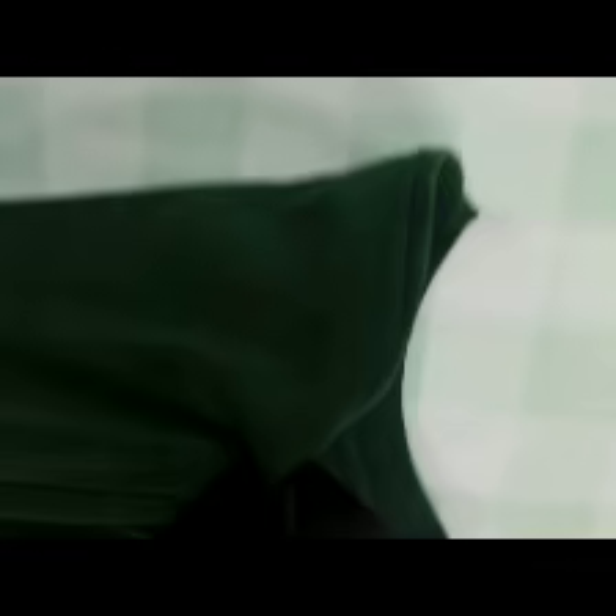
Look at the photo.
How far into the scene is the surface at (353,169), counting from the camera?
The depth is 9.9 in.
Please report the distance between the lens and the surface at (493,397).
The camera is 10.7 in from the surface at (493,397).
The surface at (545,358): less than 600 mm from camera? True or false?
true
